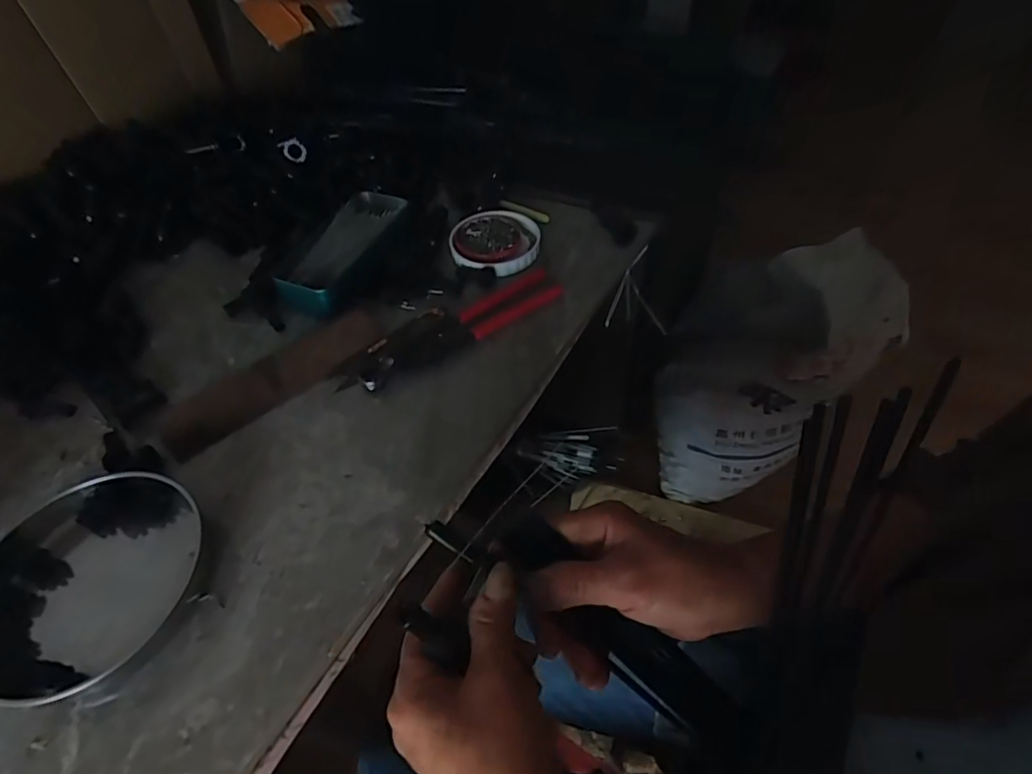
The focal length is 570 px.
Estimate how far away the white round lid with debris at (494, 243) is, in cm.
55.4
